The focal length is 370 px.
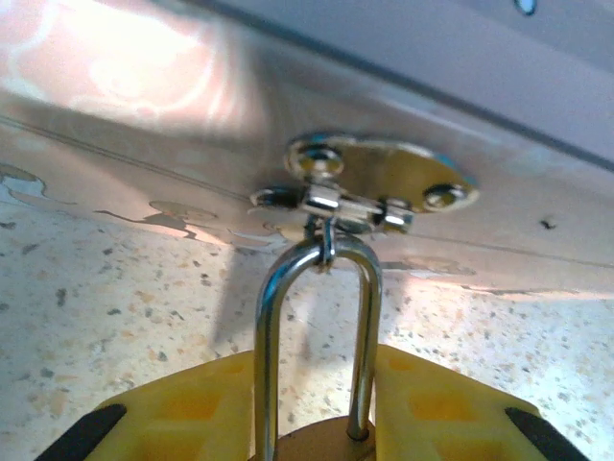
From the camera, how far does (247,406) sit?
0.07 meters

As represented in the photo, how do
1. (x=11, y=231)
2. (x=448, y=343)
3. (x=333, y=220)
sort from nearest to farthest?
(x=333, y=220) → (x=11, y=231) → (x=448, y=343)

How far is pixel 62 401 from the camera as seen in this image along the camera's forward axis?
8.8cm

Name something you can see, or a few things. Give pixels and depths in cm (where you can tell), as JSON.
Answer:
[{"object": "padlock", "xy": [321, 449]}, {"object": "small hasp", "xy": [345, 202], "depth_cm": 5.7}]

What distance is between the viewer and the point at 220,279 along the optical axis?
107 mm

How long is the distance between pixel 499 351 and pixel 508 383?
0.01 meters

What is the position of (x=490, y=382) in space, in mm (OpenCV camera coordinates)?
(67, 55, 134)

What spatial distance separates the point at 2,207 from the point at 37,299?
0.03 metres

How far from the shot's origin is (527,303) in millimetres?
148

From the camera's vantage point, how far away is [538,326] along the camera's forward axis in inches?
5.84

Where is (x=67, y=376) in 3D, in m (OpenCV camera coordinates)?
(-0.058, 0.035, 0.090)

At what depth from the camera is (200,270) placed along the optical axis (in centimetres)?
10.6

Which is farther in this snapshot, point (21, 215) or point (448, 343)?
point (448, 343)

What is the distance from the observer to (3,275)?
0.09 metres

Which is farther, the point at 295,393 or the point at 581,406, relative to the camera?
the point at 581,406

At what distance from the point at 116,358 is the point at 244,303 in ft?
0.12

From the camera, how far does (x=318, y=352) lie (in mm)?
113
